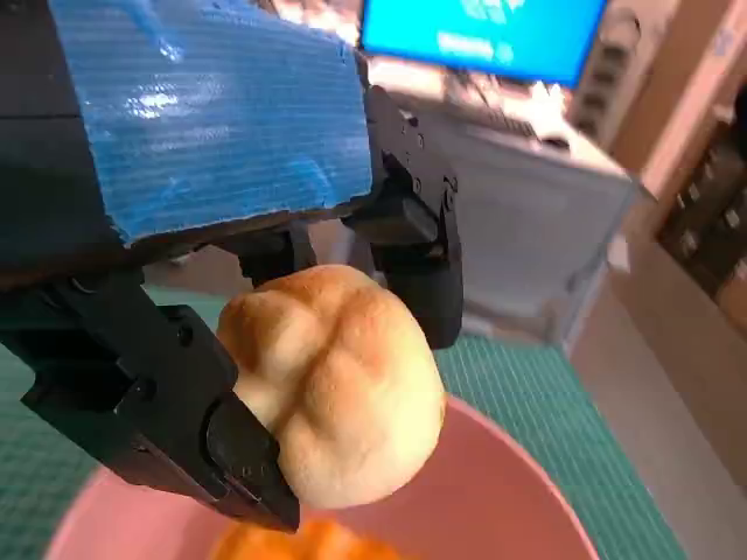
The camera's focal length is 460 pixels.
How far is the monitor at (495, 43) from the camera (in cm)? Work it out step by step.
Actual size ≈ 53.0 cm
Edges: (361, 43), (592, 43)
Apparent size = 592 - 361 = 231 px
Distance from the camera = focal length * actual size / apparent size = 460 * 53.0 / 231 = 105.5 cm
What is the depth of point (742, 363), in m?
1.93
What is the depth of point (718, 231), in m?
2.37
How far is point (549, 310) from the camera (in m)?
1.02
